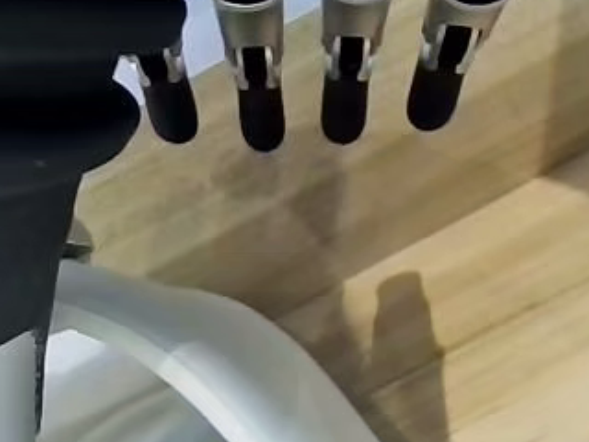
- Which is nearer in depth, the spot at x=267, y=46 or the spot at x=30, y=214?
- the spot at x=30, y=214
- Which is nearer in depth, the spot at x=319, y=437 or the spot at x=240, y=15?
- the spot at x=319, y=437
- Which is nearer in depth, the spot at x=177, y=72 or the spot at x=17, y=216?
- the spot at x=17, y=216
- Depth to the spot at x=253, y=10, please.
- approximately 5.4 inches
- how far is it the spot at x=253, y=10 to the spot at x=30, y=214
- approximately 3.5 inches
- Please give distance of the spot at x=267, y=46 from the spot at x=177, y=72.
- approximately 1.0 inches
